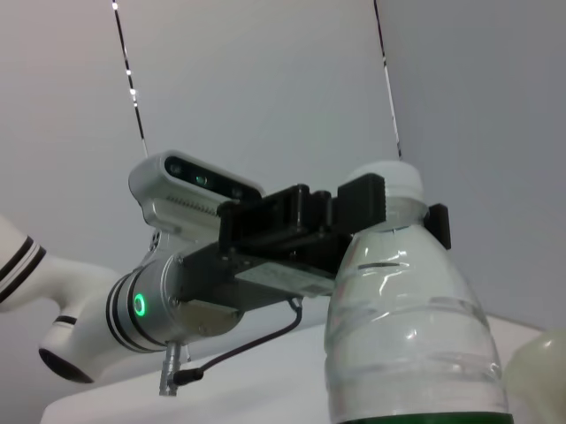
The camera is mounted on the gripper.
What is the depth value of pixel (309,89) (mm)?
Roughly 815 millimeters
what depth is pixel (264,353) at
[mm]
Roughly 750 millimeters
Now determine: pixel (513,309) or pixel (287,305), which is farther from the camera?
Pixel (287,305)
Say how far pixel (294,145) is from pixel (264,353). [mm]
Roughly 309 millimeters
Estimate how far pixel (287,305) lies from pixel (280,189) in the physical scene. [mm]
Roughly 181 millimeters
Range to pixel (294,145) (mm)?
Roughly 811 millimeters
